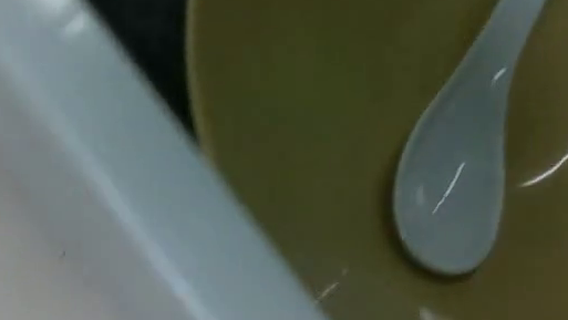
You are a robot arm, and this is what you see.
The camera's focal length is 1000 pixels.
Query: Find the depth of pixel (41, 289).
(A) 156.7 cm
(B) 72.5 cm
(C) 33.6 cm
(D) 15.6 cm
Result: (C)
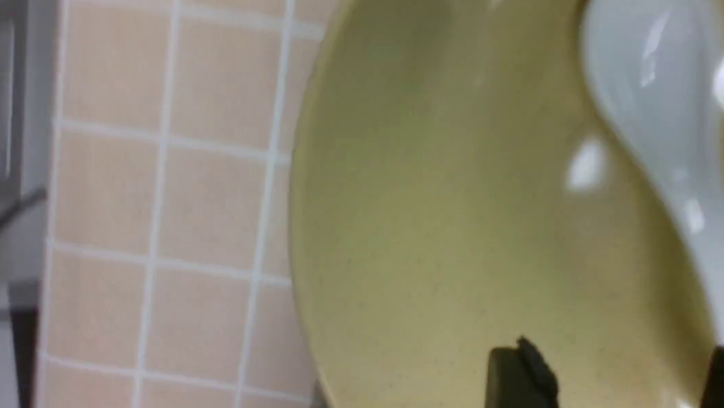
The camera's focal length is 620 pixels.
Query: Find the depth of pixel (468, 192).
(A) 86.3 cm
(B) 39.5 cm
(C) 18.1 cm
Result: (C)
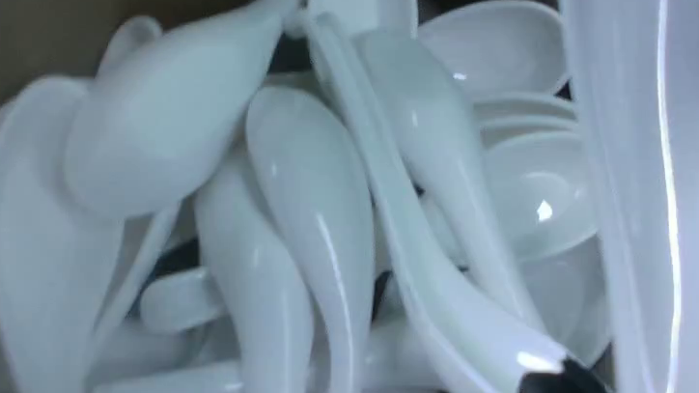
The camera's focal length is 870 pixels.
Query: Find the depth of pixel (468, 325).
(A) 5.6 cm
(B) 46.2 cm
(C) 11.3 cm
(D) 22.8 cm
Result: (D)
